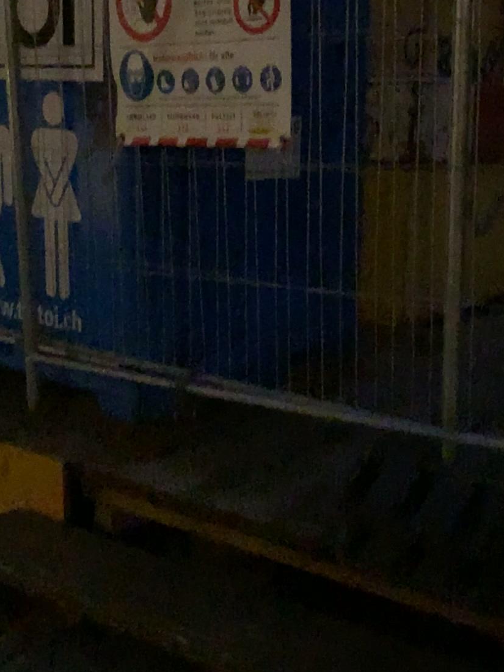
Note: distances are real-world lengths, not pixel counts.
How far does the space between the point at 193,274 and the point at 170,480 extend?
1.87 feet

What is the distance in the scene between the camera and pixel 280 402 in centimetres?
237

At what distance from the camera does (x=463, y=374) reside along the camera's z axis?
7.09 ft

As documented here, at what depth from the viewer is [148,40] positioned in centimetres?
252

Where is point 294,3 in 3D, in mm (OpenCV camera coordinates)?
(142, -1127, 3237)

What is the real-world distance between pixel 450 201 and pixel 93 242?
49.4 inches

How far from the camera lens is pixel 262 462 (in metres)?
2.80

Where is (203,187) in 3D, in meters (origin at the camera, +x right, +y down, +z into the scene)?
(-0.14, -0.42, 2.71)

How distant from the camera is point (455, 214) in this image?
2062mm

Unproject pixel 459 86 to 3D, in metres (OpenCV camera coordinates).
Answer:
(0.44, -0.52, 2.00)

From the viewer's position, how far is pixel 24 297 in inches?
126

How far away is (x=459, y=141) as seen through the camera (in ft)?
6.67

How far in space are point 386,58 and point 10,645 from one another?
72.5 inches

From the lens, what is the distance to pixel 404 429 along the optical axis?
2217 millimetres

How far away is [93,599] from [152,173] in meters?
1.13

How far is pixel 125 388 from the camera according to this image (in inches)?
119
